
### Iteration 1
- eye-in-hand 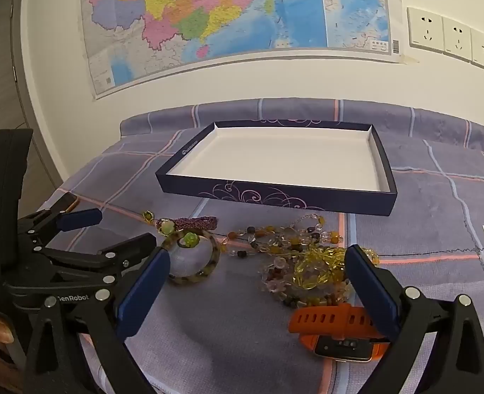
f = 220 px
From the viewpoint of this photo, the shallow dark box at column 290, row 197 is 22 centimetres away.

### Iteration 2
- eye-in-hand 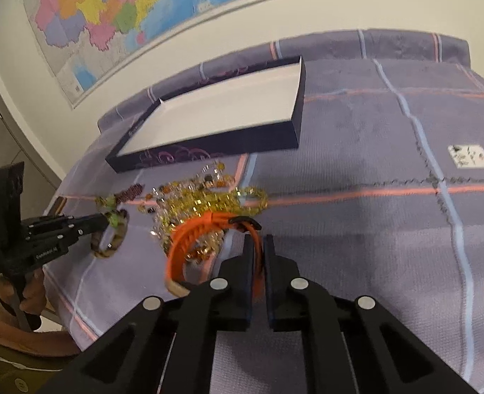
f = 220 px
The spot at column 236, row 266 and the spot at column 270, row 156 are 13 centimetres apart.
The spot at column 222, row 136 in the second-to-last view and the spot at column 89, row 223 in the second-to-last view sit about 30 centimetres from each other.
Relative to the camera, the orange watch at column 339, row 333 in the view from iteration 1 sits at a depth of 8 centimetres.
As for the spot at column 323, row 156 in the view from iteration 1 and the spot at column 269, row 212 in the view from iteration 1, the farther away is the spot at column 323, row 156 in the view from iteration 1.
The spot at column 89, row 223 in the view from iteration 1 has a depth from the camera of 20 centimetres.
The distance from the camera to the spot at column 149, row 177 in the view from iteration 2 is 26 centimetres.
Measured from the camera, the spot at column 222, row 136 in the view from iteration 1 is 42 centimetres away.
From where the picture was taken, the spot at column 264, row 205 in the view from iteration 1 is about 24 centimetres away.
